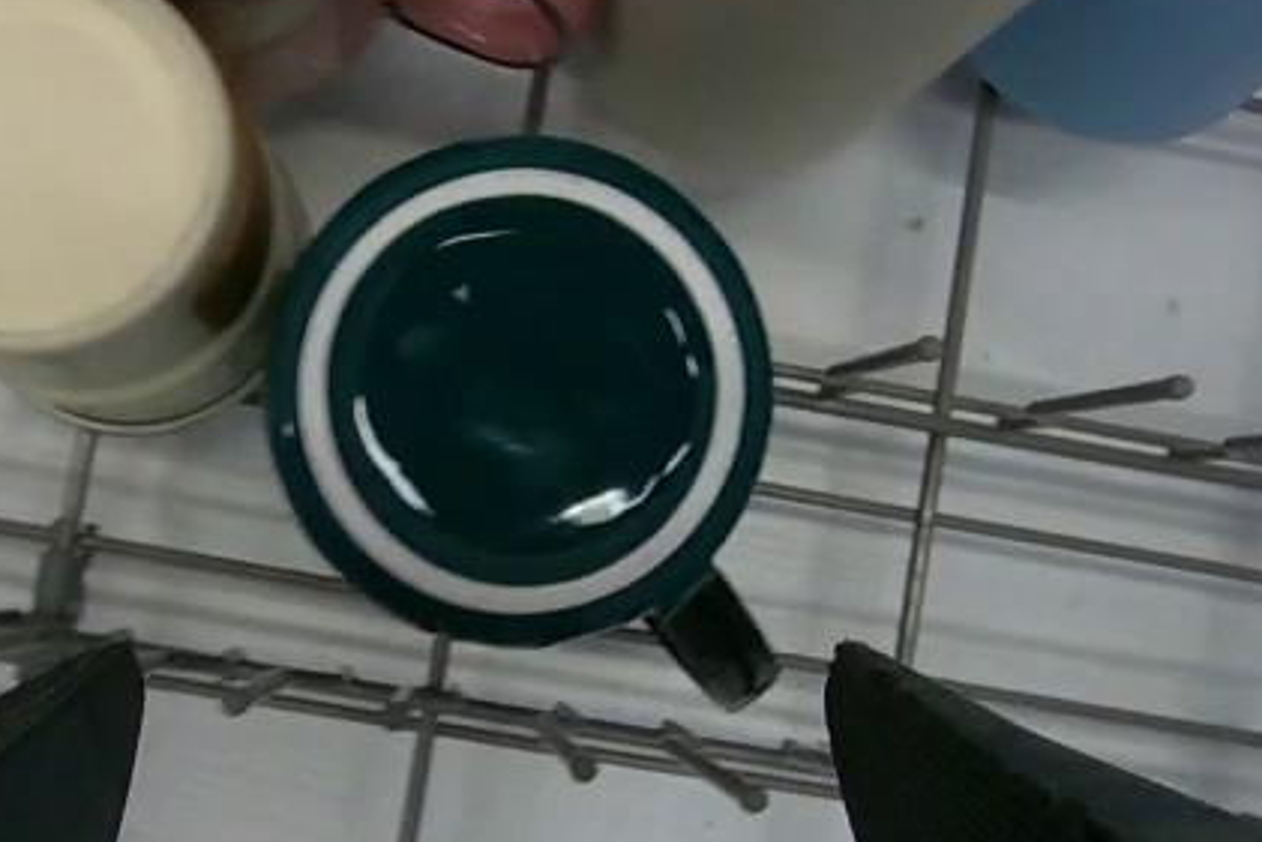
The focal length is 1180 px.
(1) Which way, rightward or leftward in the camera's view, must the tall off-white cup at column 46, row 184 be slid to knock into the dark teal cup at column 517, row 373?
Solution: rightward
(2) To line the dark teal cup at column 517, row 373 up vertically with the tall off-white cup at column 46, row 184 in the picture, must the dark teal cup at column 517, row 373 slide to the left?
Solution: yes
(3) A scan reads the image's pixels row by row starting from the bottom. Which does it reach first, the tall off-white cup at column 46, row 184 or the dark teal cup at column 517, row 373?
Solution: the dark teal cup
